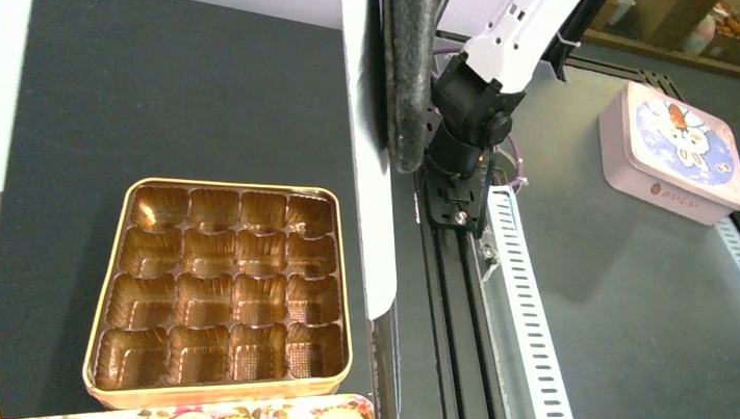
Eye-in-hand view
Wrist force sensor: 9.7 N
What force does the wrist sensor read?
9.7 N
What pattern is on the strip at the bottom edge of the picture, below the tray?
A colorful floral pattern.
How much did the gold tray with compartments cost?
Can't tell from the photo.
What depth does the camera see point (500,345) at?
442 millimetres
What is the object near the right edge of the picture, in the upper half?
It is a pink box with a cartoon animal on its lid.
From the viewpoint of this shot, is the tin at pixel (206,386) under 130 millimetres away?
no
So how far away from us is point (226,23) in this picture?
635 millimetres
